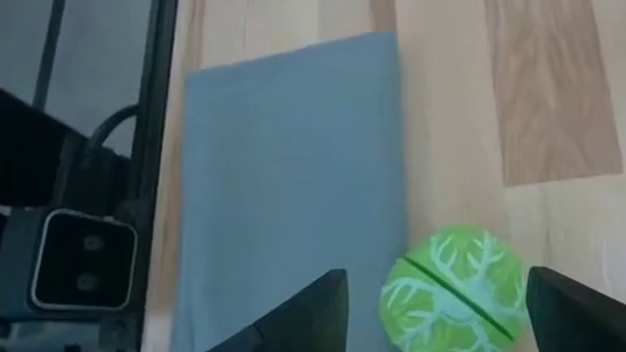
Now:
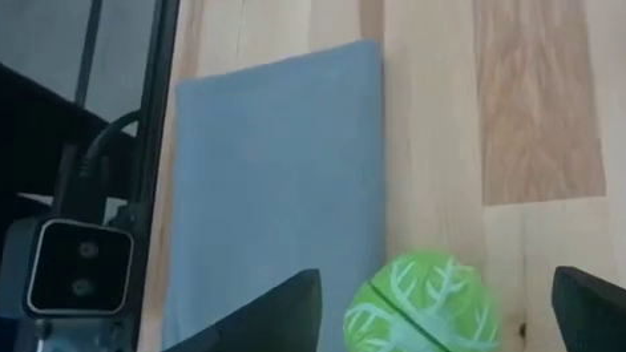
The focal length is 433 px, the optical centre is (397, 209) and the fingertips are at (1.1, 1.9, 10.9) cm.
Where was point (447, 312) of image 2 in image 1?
[490, 281]
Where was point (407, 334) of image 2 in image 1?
[451, 303]
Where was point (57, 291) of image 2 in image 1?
[62, 286]
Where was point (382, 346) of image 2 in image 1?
[425, 317]
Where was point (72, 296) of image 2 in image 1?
[77, 292]
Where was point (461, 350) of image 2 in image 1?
[504, 318]
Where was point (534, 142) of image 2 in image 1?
[551, 125]
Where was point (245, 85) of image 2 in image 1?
[257, 74]
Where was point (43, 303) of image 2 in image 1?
[48, 298]
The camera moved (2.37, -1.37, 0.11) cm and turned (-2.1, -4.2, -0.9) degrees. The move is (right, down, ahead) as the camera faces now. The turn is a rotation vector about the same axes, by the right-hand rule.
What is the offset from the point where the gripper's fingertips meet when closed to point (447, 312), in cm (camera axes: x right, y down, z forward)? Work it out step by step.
Same point in image 1: (490, 281)
Lens distortion: small
With the camera's turn undone = (490, 281) rotated by (2.1, 4.2, 0.9) degrees = (522, 268)
Shift in x = 522 - 447 = 75 px
Pixels from centre = 522 - 397 = 125 px
Depth = (focal length * move right - pixels from centre * move ahead) / shift = (433 * 2.37 - 125 * 0.11) / 75 = (1026.21 - 13.75) / 75 = 1012.46 / 75 = 13.5 cm
Right of the camera = (x - centre x) * depth / focal length = (447 - 397) * 13.5 / 433 = 1.6 cm
Down from the camera = (y - centre y) * depth / focal length = (312 - 209) * 13.5 / 433 = 3.2 cm
From the fingertips = (right, down, depth) - fingertips = (1.6, 3.2, 13.5) - (1.1, 1.9, 10.9) = (0.5, 1.3, 2.6) cm
Between the fingers? no
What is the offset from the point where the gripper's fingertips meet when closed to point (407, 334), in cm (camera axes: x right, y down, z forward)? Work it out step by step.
Same point in image 1: (451, 303)
Lens distortion: small
With the camera's turn undone = (451, 303) rotated by (2.1, 4.2, 0.9) degrees = (482, 289)
Shift in x = 482 - 407 = 75 px
Pixels from centre = 482 - 397 = 85 px
Depth = (focal length * move right - pixels from centre * move ahead) / shift = (433 * 2.37 - 85 * 0.11) / 75 = (1026.21 - 9.35) / 75 = 1016.86 / 75 = 13.6 cm
Right of the camera = (x - centre x) * depth / focal length = (407 - 397) * 13.6 / 433 = 0.3 cm
Down from the camera = (y - centre y) * depth / focal length = (334 - 209) * 13.6 / 433 = 3.9 cm
From the fingertips = (right, down, depth) - fingertips = (0.3, 3.9, 13.6) - (1.1, 1.9, 10.9) = (-0.8, 2.0, 2.7) cm
Between the fingers? no
